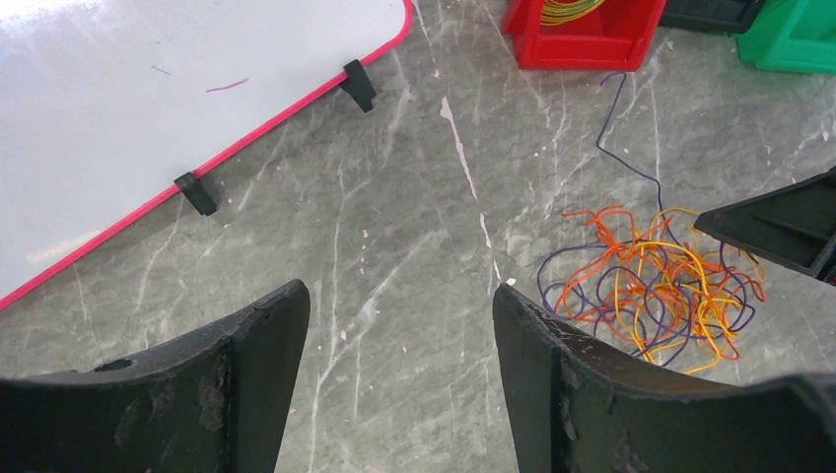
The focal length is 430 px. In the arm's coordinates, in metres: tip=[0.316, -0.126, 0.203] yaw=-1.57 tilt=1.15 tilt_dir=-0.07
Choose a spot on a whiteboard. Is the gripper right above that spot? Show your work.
Whiteboard: pixel (149, 83)
Going straight down, the gripper lands at: (369, 322)
Offset right in the image ≈ -0.156 m
Offset up in the image ≈ 0.147 m
Image right, in the arm's axes = (cos(yaw), sin(yaw)) = (cos(-1.57), sin(-1.57)) = (0.001, -1.000)
Image up, in the arm's axes = (-sin(yaw), cos(yaw)) = (1.000, 0.001)
Move = offset right × image right + offset up × image up = -0.156 × (0.001, -1.000) + 0.147 × (1.000, 0.001) = (0.147, 0.156) m
New position = tip + move = (0.316, -0.126) + (0.147, 0.156) = (0.463, 0.030) m
Distance to move = √(0.147² + 0.156²) = 0.214 m
Lined up (within 0.02 m)? 0.214 ≥ 0.02, so no
